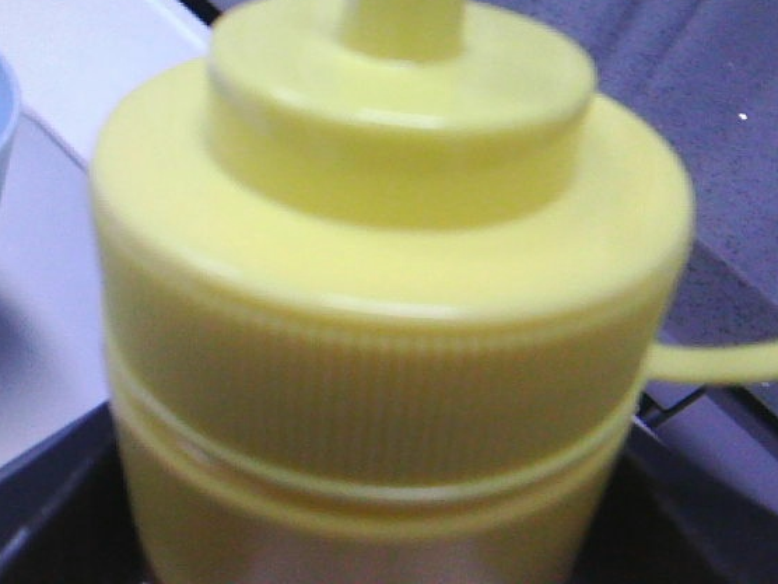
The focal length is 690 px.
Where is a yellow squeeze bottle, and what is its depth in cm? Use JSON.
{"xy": [393, 248], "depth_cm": 5.6}
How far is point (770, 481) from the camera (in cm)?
32.7
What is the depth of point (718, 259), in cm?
28.9
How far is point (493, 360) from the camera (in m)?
0.05
